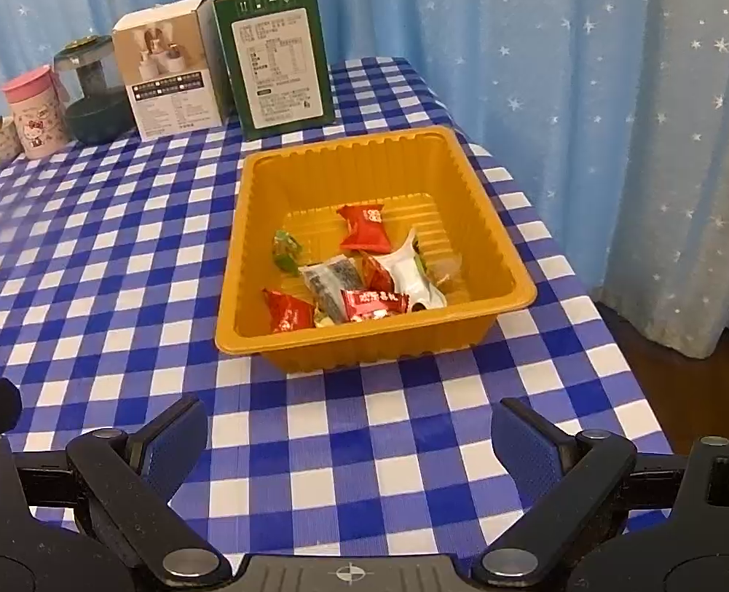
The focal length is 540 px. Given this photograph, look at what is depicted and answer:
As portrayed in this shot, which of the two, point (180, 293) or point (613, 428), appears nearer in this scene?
point (613, 428)

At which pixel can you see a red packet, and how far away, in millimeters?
(365, 226), 493 millimeters

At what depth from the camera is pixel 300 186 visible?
0.545 m

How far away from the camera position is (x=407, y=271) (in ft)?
1.436

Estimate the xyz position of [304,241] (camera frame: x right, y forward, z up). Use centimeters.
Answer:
(-5.7, 52.4, 5.3)

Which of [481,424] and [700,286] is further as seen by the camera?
[700,286]

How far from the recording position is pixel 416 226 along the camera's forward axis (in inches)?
20.45

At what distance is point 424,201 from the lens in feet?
1.801

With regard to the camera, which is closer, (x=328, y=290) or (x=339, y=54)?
(x=328, y=290)

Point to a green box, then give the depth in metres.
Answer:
[277, 55], 0.627 metres

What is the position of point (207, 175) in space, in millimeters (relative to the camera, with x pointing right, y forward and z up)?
(-193, 639, 148)

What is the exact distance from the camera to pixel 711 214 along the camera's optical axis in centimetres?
98.4

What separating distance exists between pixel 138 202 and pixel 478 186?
1.331ft

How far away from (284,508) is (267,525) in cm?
1.5

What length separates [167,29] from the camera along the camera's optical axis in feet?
2.127

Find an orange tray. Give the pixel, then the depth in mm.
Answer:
(498,237), 396 mm

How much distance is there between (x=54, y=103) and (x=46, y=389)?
0.583 m

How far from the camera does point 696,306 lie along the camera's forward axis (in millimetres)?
1139

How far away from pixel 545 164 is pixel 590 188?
145 millimetres

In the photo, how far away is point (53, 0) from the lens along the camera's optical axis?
0.876 metres
